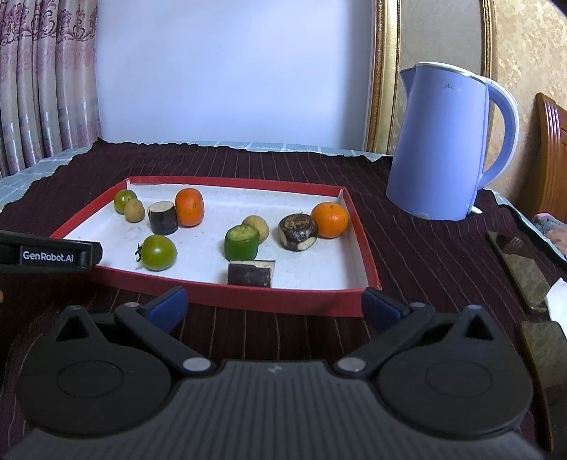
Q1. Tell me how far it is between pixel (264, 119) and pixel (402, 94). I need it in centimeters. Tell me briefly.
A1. roughly 47.3 cm

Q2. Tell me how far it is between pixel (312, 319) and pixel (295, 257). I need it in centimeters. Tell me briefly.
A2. roughly 7.7 cm

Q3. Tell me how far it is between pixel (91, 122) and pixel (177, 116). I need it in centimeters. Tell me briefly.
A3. roughly 53.1 cm

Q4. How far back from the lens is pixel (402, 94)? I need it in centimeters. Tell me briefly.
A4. Roughly 62.6 cm from the viewpoint.

